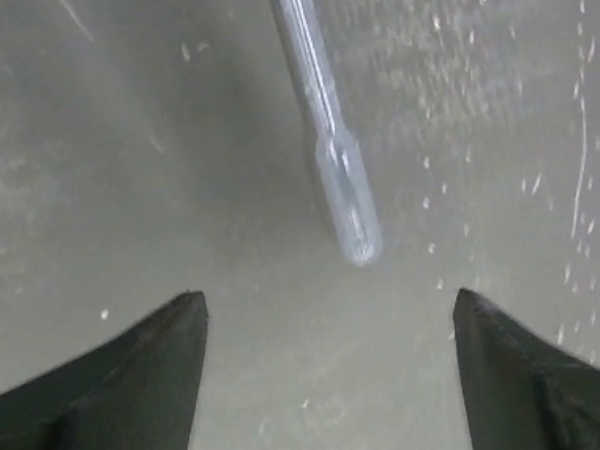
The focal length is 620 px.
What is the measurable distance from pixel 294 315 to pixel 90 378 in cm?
10.3

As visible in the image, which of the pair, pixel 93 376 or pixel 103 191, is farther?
pixel 103 191

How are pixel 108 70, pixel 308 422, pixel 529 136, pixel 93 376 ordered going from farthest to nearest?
pixel 308 422 → pixel 529 136 → pixel 108 70 → pixel 93 376

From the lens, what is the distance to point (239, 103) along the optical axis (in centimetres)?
15.8

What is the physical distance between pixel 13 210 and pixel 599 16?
0.164 metres

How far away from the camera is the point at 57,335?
0.179 metres

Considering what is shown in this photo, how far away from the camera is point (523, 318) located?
0.683 ft

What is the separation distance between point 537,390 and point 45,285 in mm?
135

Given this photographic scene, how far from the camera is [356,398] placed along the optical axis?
0.691 feet

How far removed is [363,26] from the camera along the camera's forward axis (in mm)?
155

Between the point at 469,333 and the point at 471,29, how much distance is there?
0.081 m

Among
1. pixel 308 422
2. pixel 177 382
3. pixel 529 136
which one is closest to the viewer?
pixel 177 382

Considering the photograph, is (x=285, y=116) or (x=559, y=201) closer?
(x=285, y=116)

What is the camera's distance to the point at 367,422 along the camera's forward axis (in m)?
0.217

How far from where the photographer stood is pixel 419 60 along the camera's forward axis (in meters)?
0.161

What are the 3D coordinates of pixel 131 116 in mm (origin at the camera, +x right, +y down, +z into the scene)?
(-42, -27, 155)

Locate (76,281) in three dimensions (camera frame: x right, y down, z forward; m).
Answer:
(-0.062, 0.016, 0.173)

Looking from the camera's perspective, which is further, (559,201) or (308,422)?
(308,422)

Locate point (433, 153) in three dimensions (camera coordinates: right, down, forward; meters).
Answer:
(0.038, -0.020, 0.174)

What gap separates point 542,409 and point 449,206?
10.4 cm

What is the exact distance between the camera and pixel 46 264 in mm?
169

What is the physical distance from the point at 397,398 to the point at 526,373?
0.129 meters

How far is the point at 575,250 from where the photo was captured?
0.652ft
